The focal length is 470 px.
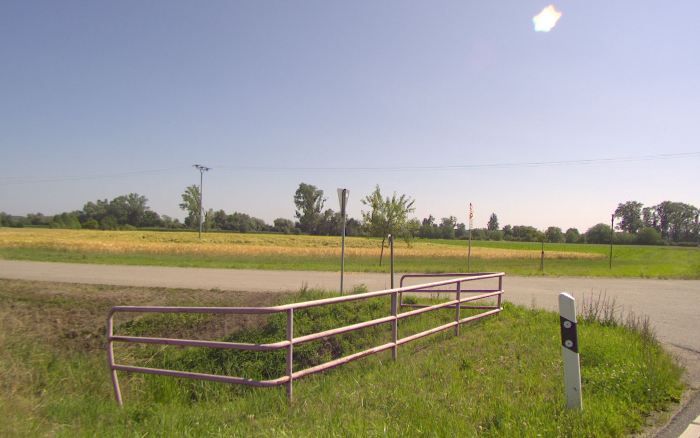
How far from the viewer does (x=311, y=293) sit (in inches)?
488

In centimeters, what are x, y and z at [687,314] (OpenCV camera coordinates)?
(702, 191, 986)

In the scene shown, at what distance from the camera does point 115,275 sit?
17.0m

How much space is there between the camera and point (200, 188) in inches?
2649

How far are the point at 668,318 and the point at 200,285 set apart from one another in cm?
1219

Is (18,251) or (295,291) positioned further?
(18,251)

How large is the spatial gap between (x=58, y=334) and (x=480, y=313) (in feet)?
35.2

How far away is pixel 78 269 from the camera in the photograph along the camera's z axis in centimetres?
1905

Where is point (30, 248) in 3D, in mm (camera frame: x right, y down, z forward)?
(-20472, 1788, 29399)

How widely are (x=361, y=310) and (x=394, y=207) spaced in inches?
588

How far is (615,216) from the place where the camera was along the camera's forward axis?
113ft

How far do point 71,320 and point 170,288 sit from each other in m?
2.73

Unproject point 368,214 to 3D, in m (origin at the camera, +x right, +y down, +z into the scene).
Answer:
(1.02, -0.21, 26.64)

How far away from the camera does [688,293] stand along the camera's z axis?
13.8 meters

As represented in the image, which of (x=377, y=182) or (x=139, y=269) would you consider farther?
(x=377, y=182)

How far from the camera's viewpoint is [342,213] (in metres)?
11.7

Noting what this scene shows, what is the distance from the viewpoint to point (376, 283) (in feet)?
50.7

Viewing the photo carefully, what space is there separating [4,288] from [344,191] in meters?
11.8

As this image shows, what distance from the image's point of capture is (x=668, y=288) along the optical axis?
596 inches

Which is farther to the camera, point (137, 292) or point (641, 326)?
point (137, 292)

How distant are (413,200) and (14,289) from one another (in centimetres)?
1908

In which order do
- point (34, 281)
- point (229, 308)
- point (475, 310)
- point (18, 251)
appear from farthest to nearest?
point (18, 251) > point (34, 281) > point (229, 308) > point (475, 310)

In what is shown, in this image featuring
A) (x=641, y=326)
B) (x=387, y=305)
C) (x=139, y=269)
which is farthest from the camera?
(x=139, y=269)
